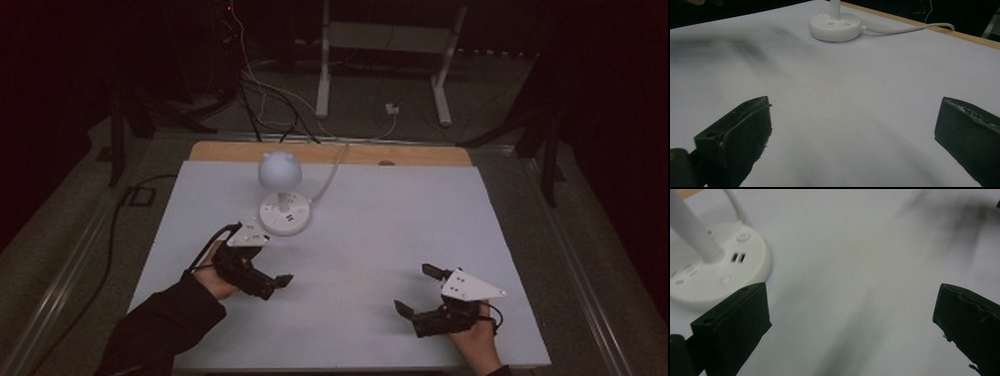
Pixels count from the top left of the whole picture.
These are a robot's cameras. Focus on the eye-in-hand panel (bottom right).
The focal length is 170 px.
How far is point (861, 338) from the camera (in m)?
0.186
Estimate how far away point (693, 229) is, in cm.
15.4
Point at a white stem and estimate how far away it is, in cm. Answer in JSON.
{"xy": [691, 227], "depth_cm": 15.2}
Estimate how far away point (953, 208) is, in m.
0.306
